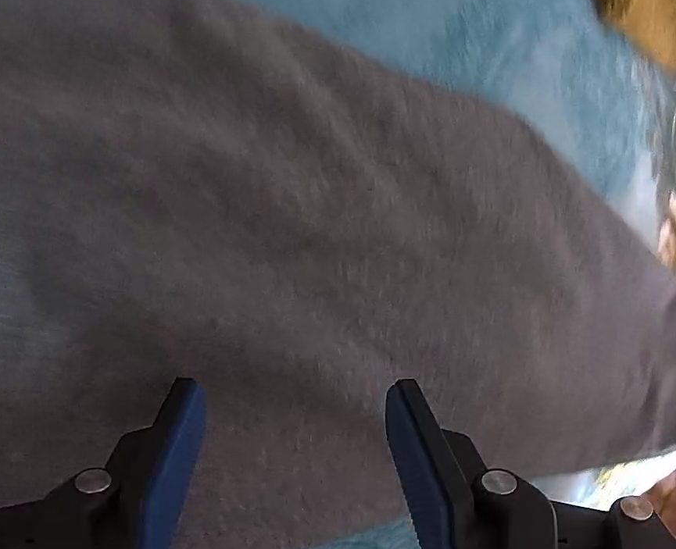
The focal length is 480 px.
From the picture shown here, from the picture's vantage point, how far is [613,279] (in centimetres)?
29.3

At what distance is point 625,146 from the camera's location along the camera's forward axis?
0.301m

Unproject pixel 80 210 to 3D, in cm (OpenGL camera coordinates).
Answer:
(-7.3, 1.8, -12.3)

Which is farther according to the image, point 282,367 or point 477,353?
point 477,353

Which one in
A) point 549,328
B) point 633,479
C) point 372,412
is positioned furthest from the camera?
point 633,479

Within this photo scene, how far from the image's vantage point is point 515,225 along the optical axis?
22.4 cm

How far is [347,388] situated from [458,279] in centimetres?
6.9

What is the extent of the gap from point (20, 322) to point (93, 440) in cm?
4.4

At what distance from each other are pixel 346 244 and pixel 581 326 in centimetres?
18.5

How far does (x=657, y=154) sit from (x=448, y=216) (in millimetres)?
281

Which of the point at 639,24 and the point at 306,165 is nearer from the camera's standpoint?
the point at 306,165

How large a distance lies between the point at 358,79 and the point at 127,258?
10.4 cm

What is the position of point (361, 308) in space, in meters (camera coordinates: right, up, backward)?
(0.009, -0.013, -0.181)

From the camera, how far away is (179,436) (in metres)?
0.094

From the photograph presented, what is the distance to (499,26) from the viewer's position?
21.2 centimetres

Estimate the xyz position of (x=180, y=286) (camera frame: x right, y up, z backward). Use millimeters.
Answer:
(-48, -4, -142)

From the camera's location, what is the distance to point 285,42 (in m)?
0.150

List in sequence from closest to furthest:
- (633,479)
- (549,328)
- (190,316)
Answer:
(190,316), (549,328), (633,479)

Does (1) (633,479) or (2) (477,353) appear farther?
(1) (633,479)

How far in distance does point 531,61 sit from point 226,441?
237 millimetres

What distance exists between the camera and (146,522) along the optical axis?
0.222 feet

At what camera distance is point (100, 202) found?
0.413 ft

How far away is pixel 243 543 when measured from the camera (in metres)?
0.165
